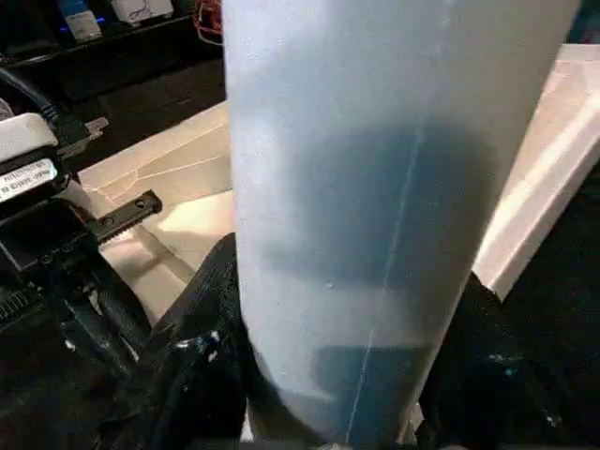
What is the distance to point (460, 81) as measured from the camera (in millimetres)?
41

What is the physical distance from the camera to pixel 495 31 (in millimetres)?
38

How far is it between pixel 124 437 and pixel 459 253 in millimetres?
55

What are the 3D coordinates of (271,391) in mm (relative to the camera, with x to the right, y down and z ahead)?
(-5, 33, 72)

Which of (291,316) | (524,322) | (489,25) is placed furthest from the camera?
(524,322)

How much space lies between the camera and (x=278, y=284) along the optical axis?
0.059 m

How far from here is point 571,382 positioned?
17.2 cm

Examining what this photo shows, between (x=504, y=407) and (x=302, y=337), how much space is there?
3.6 cm

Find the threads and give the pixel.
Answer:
(375, 233)

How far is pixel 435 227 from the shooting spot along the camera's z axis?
1.98 inches

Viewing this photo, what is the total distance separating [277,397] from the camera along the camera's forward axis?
72 mm

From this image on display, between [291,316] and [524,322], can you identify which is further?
[524,322]

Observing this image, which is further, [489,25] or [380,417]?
[380,417]

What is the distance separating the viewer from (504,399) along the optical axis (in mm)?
61

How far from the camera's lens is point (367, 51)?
0.040 metres

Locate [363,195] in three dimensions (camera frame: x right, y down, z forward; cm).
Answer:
(0.8, -0.4, 4.7)

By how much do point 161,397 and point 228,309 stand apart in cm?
2.0
